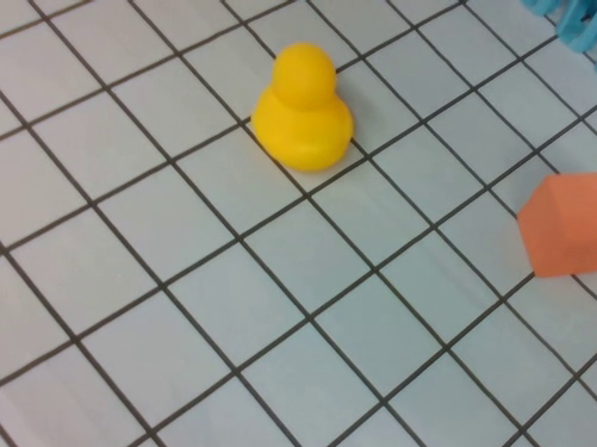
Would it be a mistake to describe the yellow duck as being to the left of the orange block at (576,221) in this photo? no
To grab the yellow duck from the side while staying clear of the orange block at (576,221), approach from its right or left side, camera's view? left
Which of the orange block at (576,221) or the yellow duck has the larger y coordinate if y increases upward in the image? the yellow duck
